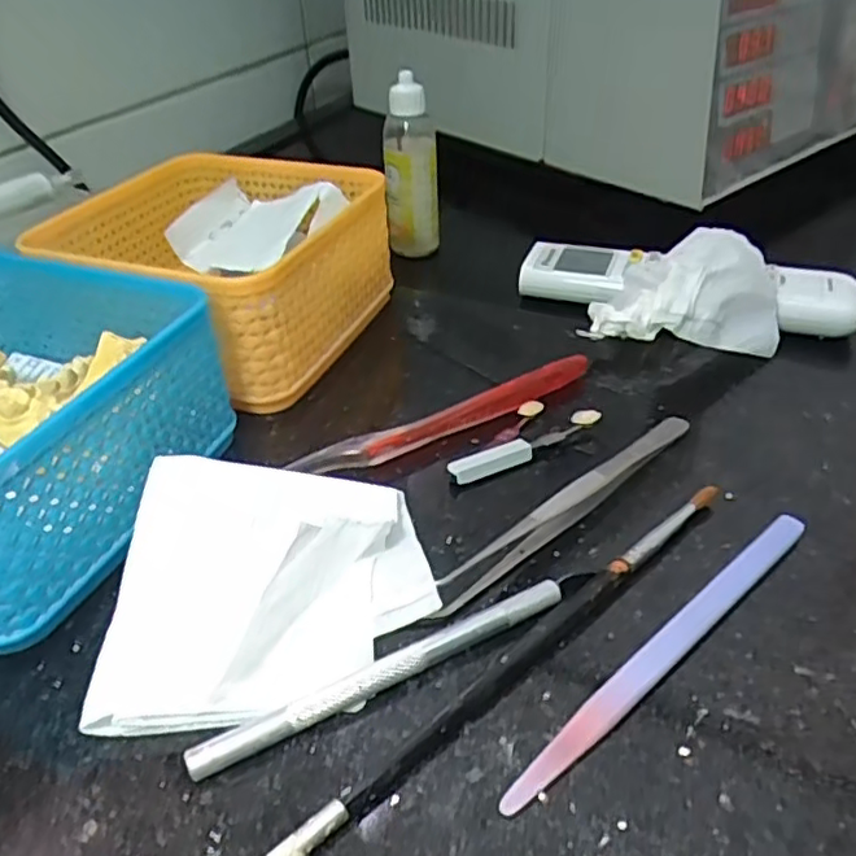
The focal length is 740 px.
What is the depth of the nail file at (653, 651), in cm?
21.7
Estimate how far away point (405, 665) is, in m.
0.208
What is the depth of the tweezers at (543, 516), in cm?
25.9
